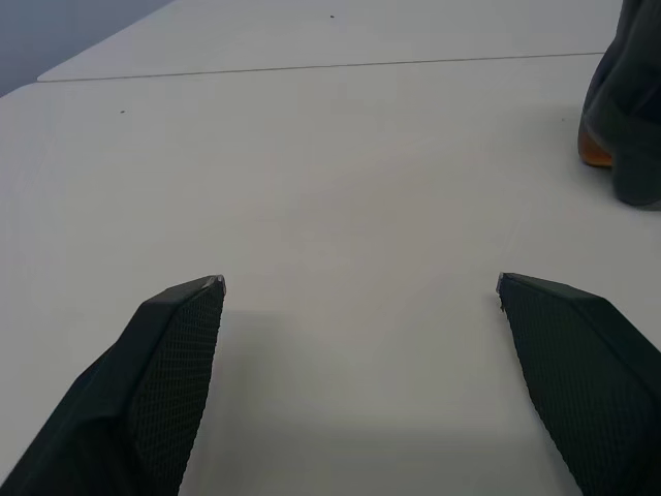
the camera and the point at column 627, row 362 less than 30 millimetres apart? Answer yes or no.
No.
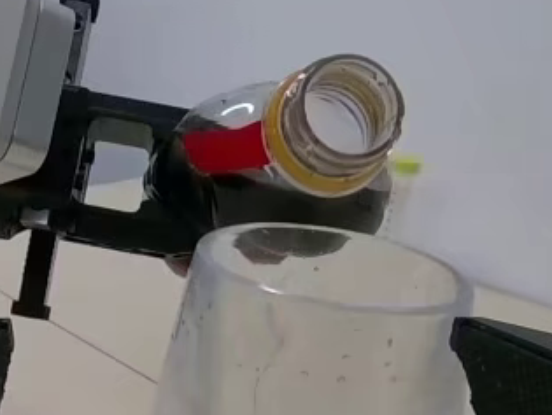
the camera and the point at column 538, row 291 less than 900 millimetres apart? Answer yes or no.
Yes.
